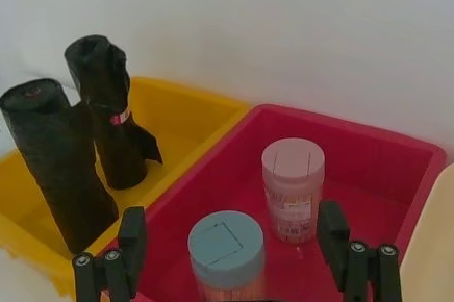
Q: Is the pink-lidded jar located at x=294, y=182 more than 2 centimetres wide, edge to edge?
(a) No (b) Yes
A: b
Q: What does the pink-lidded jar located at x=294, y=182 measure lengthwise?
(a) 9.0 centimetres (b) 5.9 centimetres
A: a
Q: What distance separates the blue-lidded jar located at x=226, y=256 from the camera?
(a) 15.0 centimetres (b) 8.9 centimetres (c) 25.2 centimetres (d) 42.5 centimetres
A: c
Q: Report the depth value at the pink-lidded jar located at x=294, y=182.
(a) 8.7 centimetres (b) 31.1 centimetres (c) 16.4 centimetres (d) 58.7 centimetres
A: b
